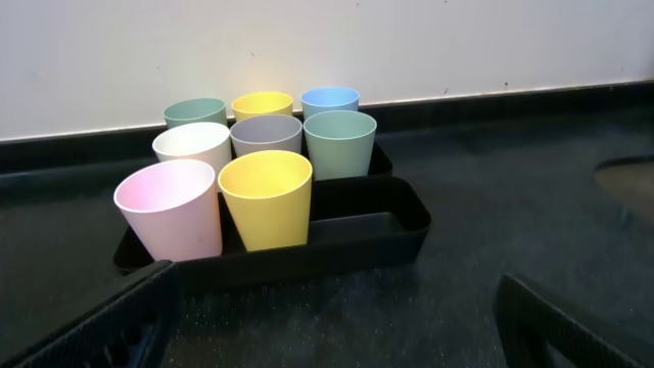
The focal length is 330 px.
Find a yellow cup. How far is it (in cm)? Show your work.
Location: (264, 179)
Edges: (262, 152), (274, 247)
Size in the image = sqrt((274 - 262)^2 + (247 - 152)^2) = 96 px
Physical size: about 8.4 cm
Depth = focal length * physical size / size in the image = 330 * 8.4 / 96 = 28.9 cm
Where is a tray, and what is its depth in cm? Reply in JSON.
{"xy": [371, 219], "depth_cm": 33.8}
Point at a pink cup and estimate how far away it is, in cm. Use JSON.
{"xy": [165, 197], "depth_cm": 27.9}
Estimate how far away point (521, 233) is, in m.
0.321
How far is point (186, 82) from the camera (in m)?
0.431
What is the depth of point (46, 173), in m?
0.441
